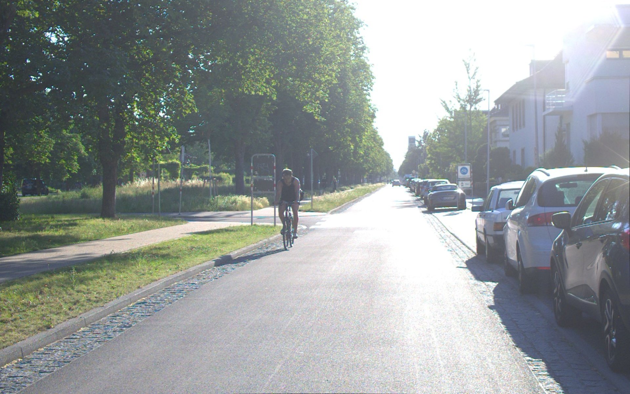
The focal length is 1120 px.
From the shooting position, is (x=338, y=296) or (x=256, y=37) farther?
(x=256, y=37)

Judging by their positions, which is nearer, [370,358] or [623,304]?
[623,304]

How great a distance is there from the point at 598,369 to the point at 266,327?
3479mm

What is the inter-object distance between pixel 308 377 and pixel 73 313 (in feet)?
14.9

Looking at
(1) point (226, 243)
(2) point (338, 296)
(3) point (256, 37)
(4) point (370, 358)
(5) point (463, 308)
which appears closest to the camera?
(4) point (370, 358)

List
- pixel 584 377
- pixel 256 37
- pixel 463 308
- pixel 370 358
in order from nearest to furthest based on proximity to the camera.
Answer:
pixel 584 377 → pixel 370 358 → pixel 463 308 → pixel 256 37

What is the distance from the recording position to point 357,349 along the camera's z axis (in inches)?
377

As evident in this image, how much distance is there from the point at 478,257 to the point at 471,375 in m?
12.7

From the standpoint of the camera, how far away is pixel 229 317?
1206cm

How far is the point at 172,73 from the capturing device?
35.4 m

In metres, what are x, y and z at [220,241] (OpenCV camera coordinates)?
(-2.08, 1.09, 25.40)

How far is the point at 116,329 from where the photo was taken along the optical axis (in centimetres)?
1151

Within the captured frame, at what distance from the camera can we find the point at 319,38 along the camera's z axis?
31396 mm

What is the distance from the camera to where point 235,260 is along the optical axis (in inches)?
815

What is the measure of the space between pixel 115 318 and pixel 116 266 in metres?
5.44

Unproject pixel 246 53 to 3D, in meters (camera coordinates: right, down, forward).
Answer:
(-1.88, -3.96, 32.12)

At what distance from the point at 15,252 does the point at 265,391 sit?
43.8 ft

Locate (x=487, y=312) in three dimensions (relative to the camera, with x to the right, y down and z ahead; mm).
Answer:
(1911, 1303, 12341)

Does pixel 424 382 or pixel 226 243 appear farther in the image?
pixel 226 243

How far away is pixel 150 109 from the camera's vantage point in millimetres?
37521

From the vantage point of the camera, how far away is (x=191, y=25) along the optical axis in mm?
31857

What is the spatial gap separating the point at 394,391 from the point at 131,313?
5448 mm

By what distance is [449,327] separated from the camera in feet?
36.7
